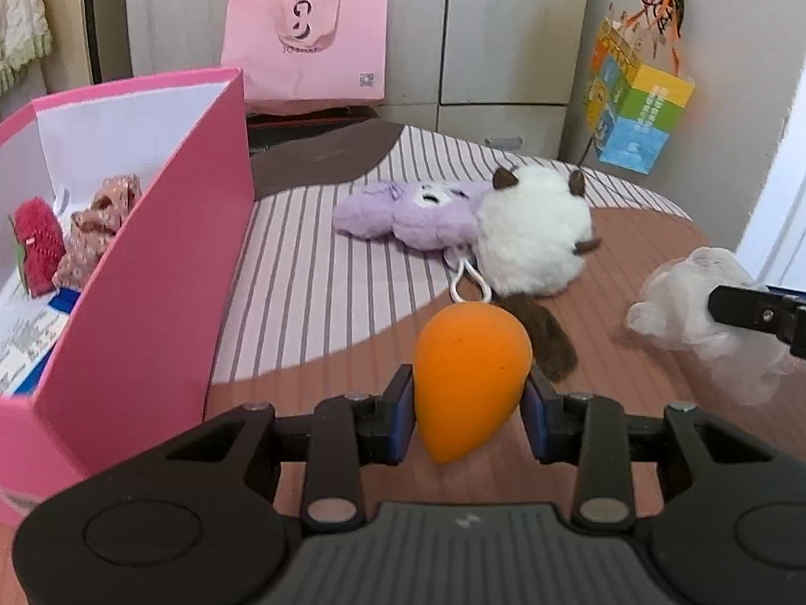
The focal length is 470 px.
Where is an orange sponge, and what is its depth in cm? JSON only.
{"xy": [468, 375], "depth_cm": 13.2}
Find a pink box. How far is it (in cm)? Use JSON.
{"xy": [149, 232], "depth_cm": 14.3}
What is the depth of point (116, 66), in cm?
82.6
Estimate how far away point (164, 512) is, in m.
0.052
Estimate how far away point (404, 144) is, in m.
0.490
